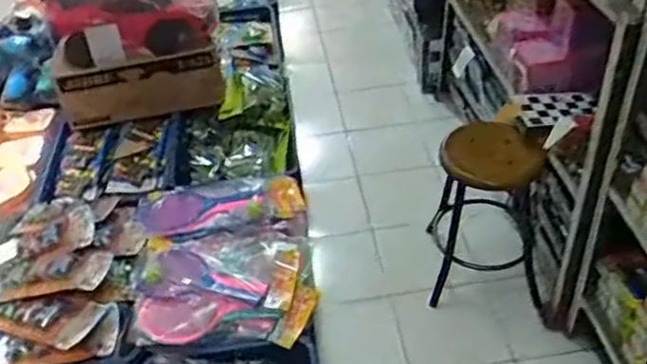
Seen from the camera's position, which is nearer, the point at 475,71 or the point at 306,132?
the point at 475,71

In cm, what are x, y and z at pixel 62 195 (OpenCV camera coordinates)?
(-81.4, 4.3, 205.0)

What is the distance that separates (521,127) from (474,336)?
1.969 feet

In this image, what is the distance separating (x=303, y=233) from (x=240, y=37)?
118.8 centimetres

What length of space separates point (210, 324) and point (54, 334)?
373mm

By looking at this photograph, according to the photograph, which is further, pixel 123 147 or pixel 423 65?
pixel 423 65

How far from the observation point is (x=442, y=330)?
74.79 inches

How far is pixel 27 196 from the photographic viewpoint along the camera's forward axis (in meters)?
2.10

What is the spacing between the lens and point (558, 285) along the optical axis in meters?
1.79

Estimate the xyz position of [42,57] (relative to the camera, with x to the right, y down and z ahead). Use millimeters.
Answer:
(-982, -436, 2298)

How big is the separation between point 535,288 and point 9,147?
1.75 m

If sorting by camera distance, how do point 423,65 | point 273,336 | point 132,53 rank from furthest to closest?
1. point 423,65
2. point 132,53
3. point 273,336

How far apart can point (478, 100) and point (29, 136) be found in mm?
1555

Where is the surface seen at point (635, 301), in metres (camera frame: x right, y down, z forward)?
(0.745, 0.287, 1.573)

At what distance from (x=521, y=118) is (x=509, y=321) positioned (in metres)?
0.57

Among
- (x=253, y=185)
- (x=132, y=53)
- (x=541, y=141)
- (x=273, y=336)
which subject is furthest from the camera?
(x=132, y=53)

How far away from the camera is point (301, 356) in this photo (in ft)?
5.06

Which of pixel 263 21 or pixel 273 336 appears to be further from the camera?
pixel 263 21

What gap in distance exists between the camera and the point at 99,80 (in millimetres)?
2214

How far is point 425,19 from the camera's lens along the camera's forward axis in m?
2.48

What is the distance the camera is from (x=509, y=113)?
183.0 cm

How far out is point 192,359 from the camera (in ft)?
4.99

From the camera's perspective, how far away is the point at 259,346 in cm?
154.6
